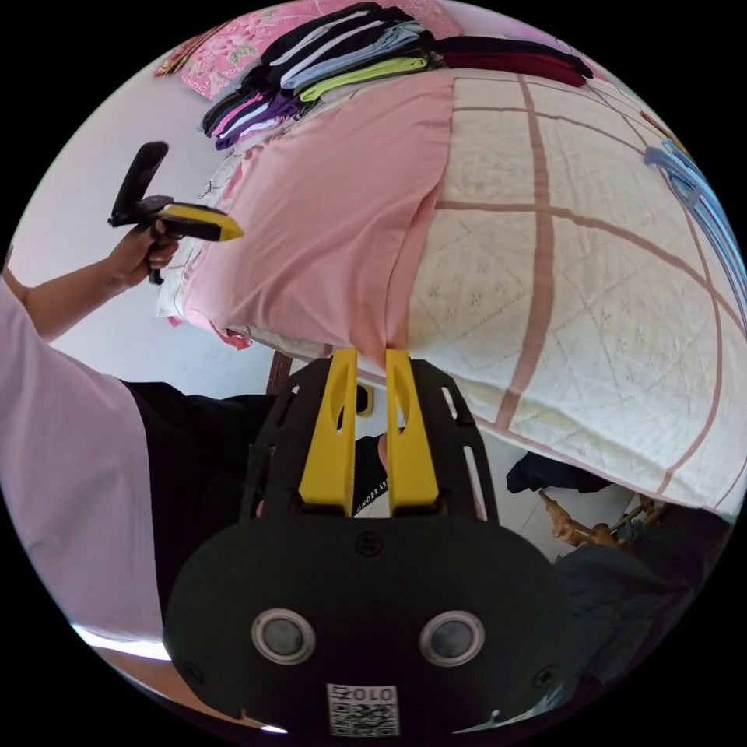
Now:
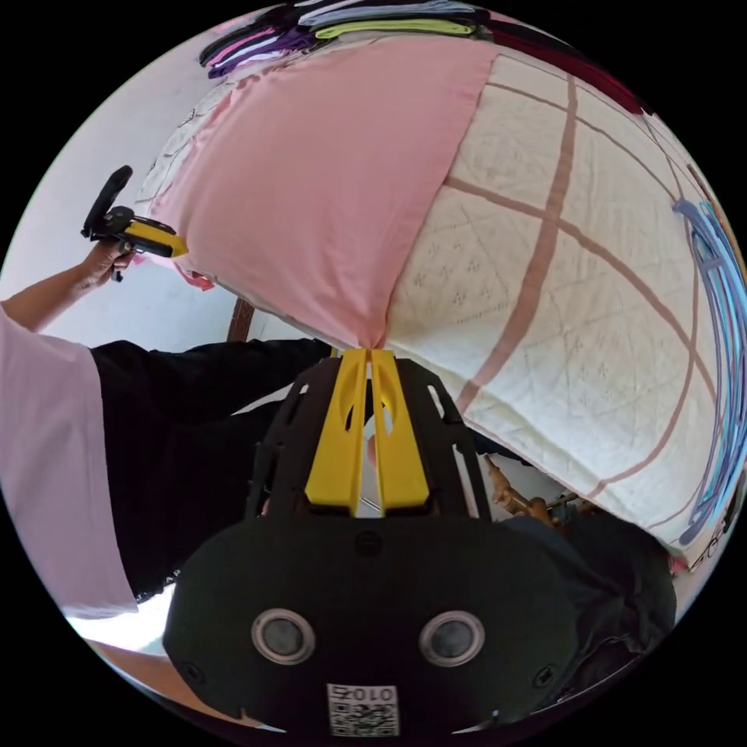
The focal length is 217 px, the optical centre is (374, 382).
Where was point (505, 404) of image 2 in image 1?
[551, 408]
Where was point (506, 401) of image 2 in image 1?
[552, 403]
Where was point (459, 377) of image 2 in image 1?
[496, 388]
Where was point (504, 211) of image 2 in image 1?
[499, 214]
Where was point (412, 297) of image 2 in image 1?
[430, 310]
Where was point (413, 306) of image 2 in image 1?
[434, 320]
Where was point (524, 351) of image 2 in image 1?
[554, 337]
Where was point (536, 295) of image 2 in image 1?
[550, 278]
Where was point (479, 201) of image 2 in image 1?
[475, 212]
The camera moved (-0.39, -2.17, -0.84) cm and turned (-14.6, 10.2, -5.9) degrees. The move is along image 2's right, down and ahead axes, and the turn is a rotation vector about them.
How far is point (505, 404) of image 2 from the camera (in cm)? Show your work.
Same point in image 1: (551, 408)
Lens distortion: too large to triangulate
Depth ~ 15.1 cm
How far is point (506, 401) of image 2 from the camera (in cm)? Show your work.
Same point in image 1: (552, 403)
Lens distortion: too large to triangulate
Depth ~ 14.7 cm
